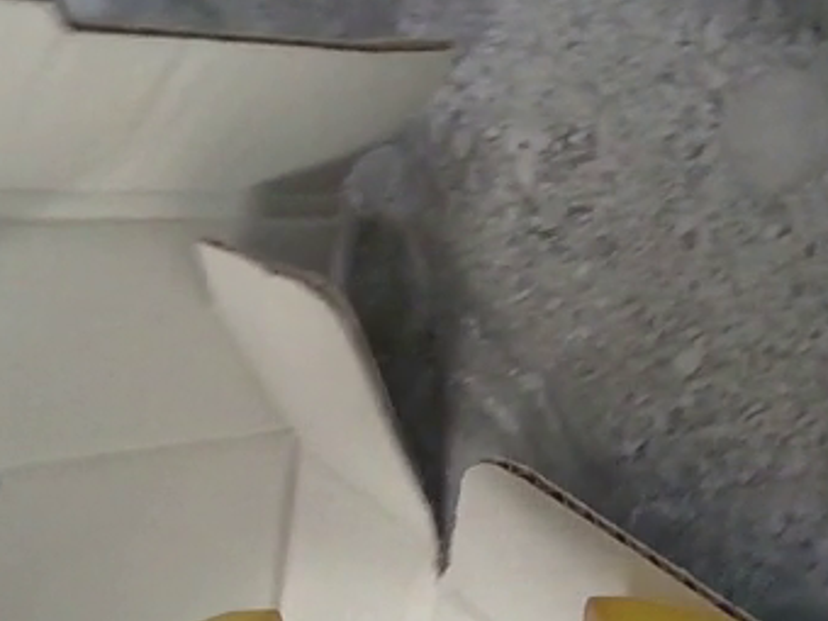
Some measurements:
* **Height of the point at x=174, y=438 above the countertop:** 3.0 cm
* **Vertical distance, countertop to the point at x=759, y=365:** 0.0 cm
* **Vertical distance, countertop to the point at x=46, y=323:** 4.9 cm
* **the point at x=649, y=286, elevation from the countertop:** 0.0 cm
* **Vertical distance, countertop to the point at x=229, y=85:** 3.5 cm
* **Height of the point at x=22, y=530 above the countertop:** 5.1 cm
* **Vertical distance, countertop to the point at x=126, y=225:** 3.9 cm
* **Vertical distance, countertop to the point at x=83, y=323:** 4.4 cm
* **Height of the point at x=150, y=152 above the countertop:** 4.0 cm
